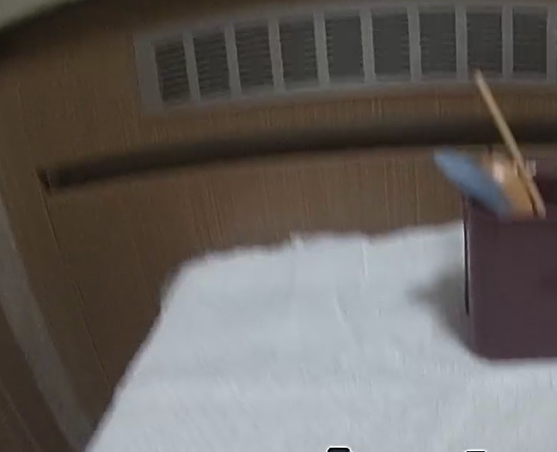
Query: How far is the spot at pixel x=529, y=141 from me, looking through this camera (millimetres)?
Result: Roughly 419 millimetres.
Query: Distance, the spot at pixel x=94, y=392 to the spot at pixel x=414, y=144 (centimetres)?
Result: Close to 48.7 centimetres.
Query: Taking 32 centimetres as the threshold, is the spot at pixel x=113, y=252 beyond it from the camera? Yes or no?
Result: yes
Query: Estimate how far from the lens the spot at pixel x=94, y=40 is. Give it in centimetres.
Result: Maybe 45.6 centimetres.
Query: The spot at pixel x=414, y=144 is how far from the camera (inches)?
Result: Approximately 17.6 inches.
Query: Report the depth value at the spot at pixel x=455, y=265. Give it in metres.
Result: I'd say 0.422 metres.
